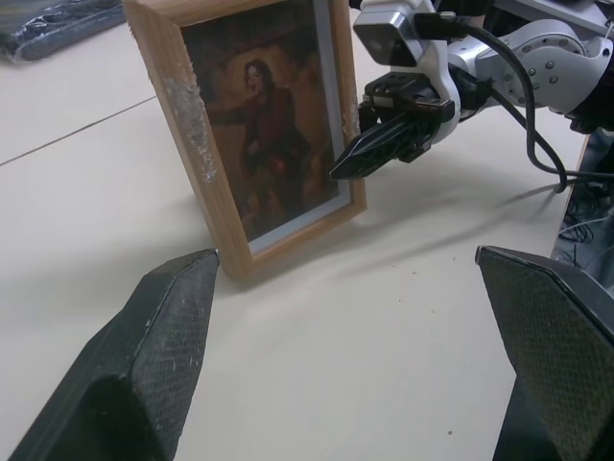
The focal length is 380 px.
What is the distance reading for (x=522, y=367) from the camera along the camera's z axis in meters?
0.079

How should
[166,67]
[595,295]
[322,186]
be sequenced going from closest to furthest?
[595,295], [166,67], [322,186]

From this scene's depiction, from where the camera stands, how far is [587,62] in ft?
0.841

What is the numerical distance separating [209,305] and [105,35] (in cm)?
57.2

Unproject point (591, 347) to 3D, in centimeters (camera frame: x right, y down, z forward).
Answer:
(4.7, 1.9, 6.1)

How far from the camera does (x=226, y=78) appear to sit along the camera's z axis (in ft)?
0.653

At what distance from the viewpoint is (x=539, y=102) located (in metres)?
0.280

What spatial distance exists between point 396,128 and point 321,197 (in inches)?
2.70

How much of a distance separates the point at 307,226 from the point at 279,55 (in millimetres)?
113

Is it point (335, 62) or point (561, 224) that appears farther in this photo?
point (561, 224)

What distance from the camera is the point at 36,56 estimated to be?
485 millimetres

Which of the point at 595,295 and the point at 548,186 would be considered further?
the point at 548,186

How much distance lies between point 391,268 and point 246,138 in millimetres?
140

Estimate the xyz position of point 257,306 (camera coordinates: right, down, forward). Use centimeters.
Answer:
(-3.3, 4.9, 24.9)

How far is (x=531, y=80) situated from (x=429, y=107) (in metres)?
0.089

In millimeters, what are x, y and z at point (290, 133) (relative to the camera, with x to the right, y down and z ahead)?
(-11, -61, 235)

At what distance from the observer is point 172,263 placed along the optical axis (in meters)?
0.084

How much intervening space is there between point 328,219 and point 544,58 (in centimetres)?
18.8

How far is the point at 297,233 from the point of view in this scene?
26.5 cm

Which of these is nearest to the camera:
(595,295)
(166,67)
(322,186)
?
(595,295)

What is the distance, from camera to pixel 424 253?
0.945ft

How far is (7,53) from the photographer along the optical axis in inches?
18.27

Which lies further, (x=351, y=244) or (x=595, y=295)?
(x=351, y=244)
